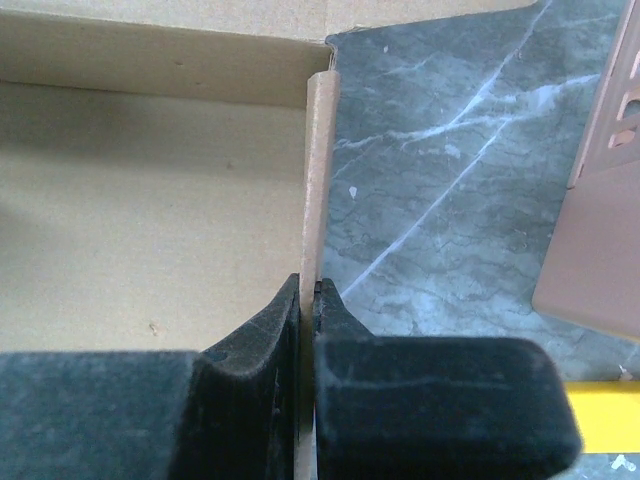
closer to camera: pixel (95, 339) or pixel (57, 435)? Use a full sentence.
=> For pixel (95, 339) versus pixel (57, 435), closer to the camera is pixel (57, 435).
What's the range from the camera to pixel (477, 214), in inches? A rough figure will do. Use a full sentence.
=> Measured from the camera, pixel (477, 214) is 8 inches away.
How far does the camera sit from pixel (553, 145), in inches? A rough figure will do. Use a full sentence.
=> Seen from the camera, pixel (553, 145) lies at a depth of 8 inches.
